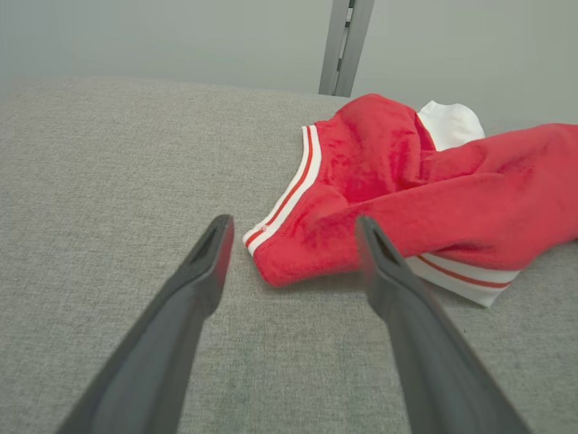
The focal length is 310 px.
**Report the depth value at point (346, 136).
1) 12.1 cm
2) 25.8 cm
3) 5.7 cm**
2

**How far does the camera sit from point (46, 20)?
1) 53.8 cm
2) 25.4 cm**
1

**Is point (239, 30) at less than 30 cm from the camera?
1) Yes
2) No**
2

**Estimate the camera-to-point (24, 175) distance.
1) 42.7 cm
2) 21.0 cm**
2

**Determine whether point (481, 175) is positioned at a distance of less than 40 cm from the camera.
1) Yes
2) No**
1

